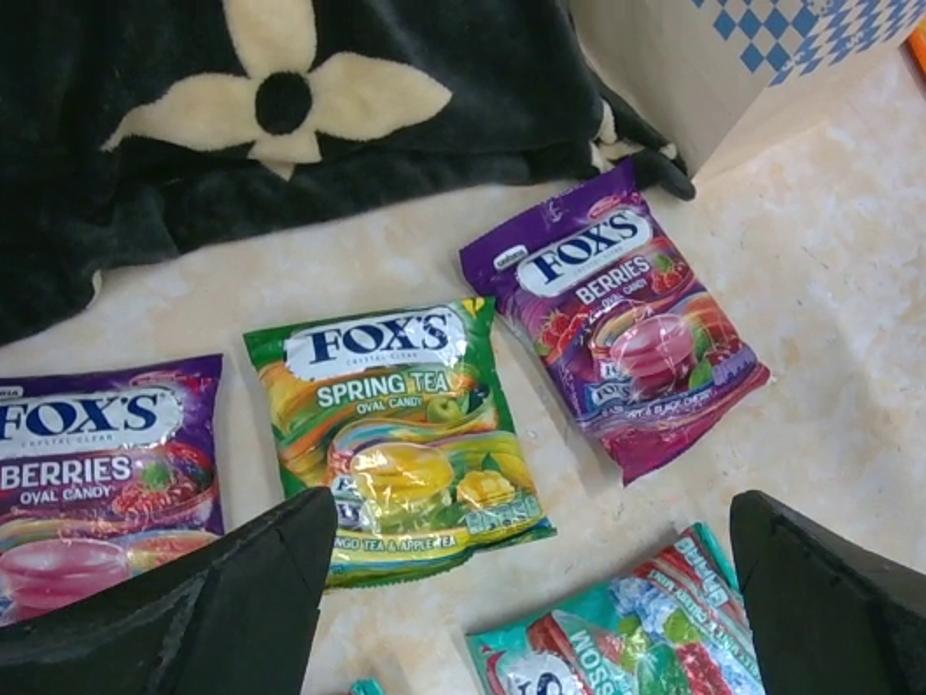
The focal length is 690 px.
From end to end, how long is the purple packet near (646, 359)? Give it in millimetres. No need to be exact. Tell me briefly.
171 mm or so.
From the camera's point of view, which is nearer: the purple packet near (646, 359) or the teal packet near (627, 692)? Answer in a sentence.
The teal packet is in front.
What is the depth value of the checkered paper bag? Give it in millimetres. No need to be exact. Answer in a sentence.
It's 377 mm away.
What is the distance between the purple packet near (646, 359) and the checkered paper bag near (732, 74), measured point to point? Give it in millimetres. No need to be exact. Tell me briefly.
Best guess: 165 mm.
